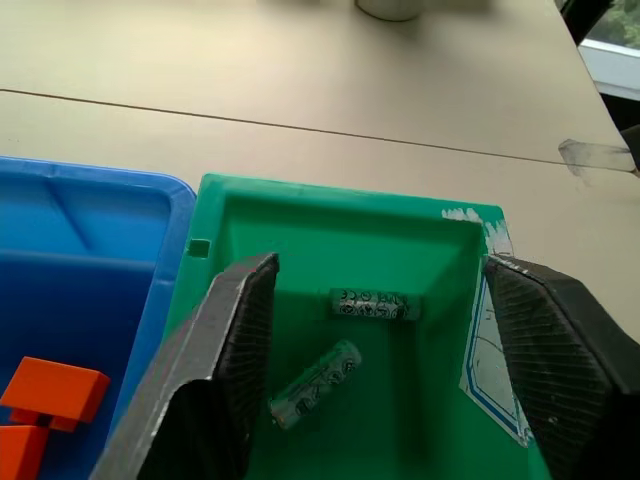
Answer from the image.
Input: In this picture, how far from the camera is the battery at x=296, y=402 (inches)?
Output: 7.4
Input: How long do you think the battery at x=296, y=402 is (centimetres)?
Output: 5.3
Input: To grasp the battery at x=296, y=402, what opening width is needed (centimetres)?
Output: 1.5
